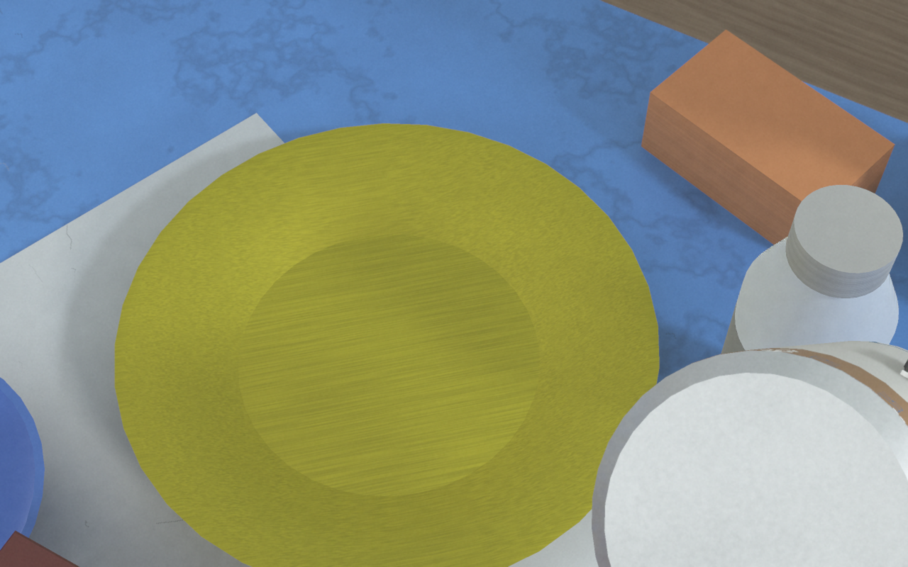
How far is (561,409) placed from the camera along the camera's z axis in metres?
0.511

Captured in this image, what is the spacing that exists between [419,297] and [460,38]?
13.2 cm

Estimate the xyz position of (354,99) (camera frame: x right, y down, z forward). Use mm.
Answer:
(-41, -75, 599)

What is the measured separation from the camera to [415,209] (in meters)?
0.558

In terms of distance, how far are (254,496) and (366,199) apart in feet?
0.420

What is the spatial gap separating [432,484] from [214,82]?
8.04 inches

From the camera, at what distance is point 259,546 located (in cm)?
47.4

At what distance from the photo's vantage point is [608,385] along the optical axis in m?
0.509

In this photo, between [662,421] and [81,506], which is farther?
[81,506]

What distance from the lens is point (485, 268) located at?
548 millimetres

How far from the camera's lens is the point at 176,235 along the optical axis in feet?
1.768

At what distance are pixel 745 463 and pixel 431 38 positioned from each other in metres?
0.377

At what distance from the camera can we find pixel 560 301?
53.5 cm

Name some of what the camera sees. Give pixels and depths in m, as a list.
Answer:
- block [757,136]: 0.545 m

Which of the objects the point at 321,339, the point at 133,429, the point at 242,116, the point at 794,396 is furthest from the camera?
the point at 242,116

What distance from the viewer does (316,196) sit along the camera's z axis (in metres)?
0.557

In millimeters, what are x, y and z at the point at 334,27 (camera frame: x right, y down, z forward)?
(-50, -108, 620)

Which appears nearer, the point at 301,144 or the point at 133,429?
the point at 133,429
